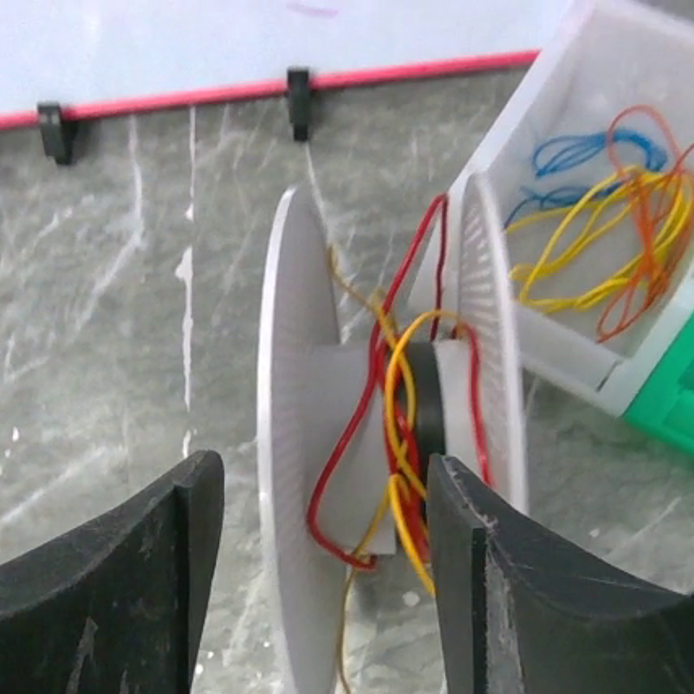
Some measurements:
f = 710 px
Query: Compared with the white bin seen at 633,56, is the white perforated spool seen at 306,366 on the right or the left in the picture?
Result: left
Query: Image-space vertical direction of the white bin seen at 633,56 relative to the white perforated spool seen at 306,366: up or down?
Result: up
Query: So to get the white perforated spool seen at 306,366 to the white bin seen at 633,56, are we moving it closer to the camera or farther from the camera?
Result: farther
